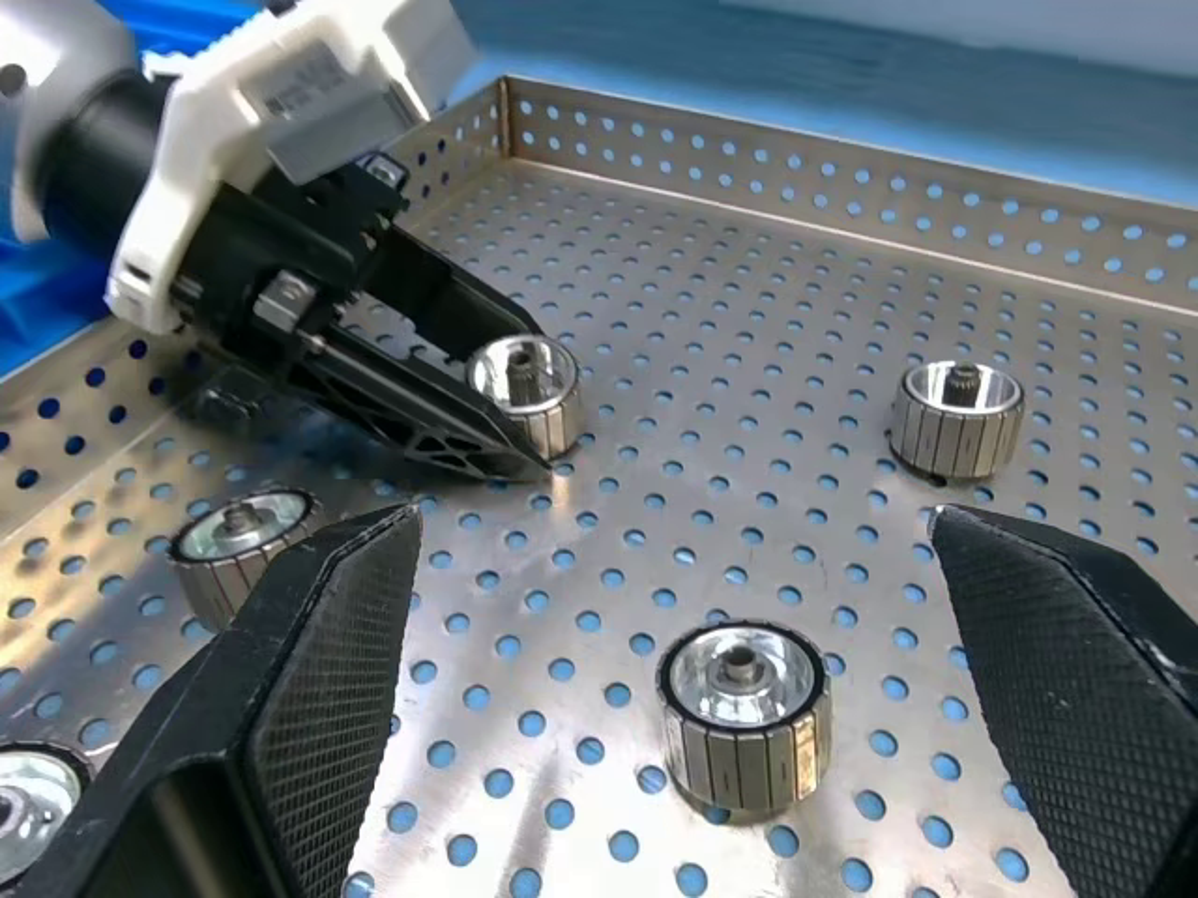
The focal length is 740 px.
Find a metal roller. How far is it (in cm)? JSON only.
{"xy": [742, 683], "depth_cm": 15.1}
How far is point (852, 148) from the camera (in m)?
0.320
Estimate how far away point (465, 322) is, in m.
0.249
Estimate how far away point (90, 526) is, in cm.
21.2
